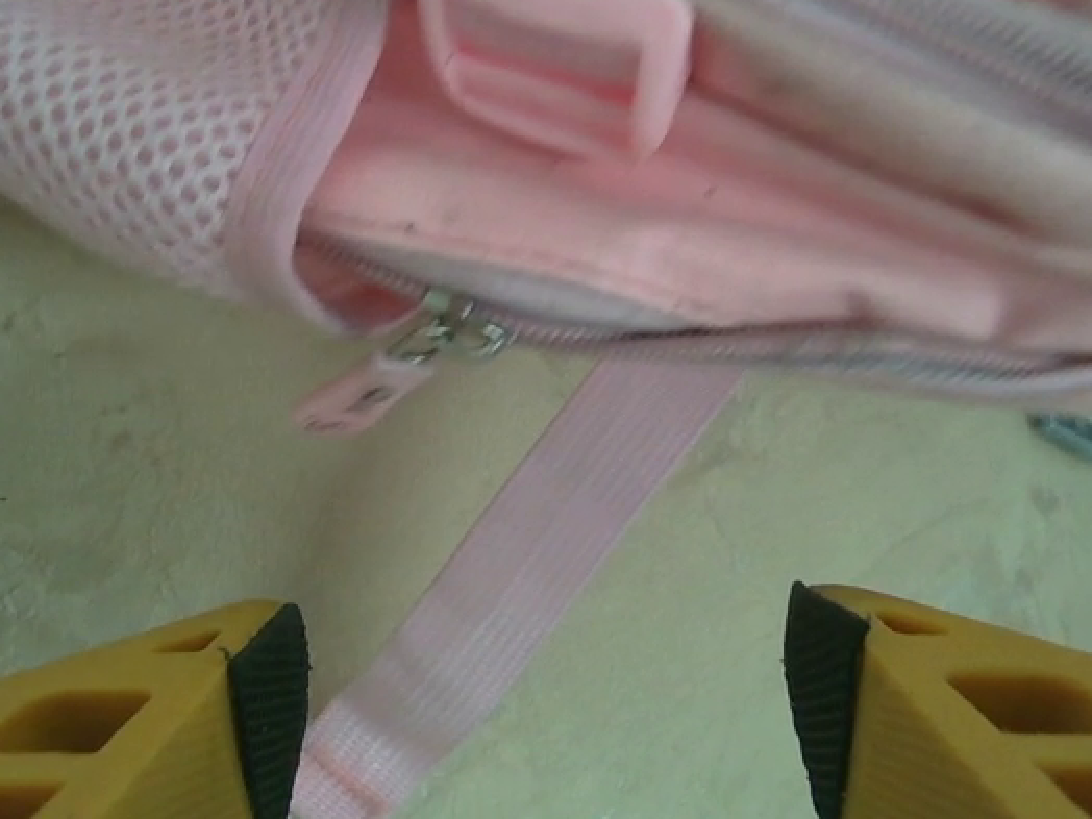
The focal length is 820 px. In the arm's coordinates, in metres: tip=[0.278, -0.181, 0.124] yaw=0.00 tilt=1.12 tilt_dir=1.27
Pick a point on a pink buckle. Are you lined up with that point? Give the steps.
Pink buckle: at (542, 34)
Spot straight below the gripper: (274, 729)
Offset right in the image ≈ -0.018 m, after correcting for the viewing angle (in raw pixels, the point is right of the landing spot)
Offset up in the image ≈ 0.061 m
Image right, in the arm's axes = (cos(yaw), sin(yaw)) = (cos(0.00), sin(0.00)) = (1.000, 0.000)
Image up, in the arm's axes = (-sin(yaw), cos(yaw)) = (0.000, 1.000)
Move = offset right × image right + offset up × image up = -0.018 × (1.000, 0.000) + 0.061 × (0.000, 1.000) = (-0.018, 0.061) m
Goal = tip + move = (0.278, -0.181) + (-0.018, 0.061) = (0.260, -0.120) m
Distance to move = √((-0.018)² + 0.061²) = 0.064 m
Lined up (within 0.02 m)? 0.064 ≥ 0.02, so no
